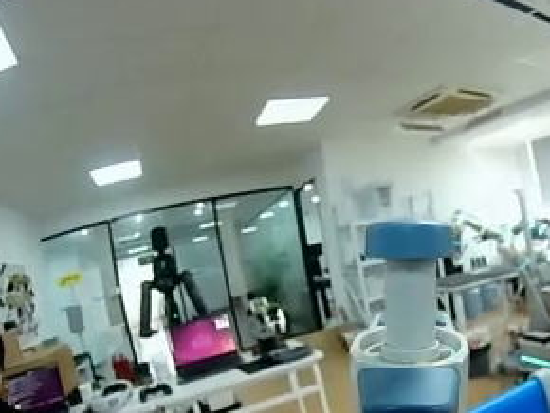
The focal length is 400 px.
**Question:** Tell me which of the pipette at (406, 391) and point (228, 97) is more distant from the lens.
**Answer:** Point (228, 97)

**Question:** How far is point (403, 319) from where the picture was taken in m?
**Answer:** 0.07 m

**Question:** How much depth separates point (340, 368) from point (330, 124) in m?
**Answer:** 0.77 m

**Question:** Compared with point (143, 44), is point (338, 207) farther from the camera?
**Answer:** Yes

